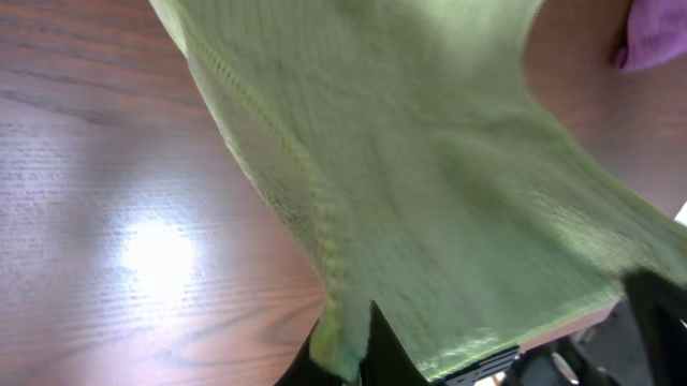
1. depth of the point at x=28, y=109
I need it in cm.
19.3
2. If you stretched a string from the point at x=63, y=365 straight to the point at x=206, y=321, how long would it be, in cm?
10.9
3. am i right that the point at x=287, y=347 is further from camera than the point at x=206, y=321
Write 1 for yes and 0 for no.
1
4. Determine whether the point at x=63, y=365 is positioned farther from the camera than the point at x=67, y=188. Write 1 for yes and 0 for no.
1
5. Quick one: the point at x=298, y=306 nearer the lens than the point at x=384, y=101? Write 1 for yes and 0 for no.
0
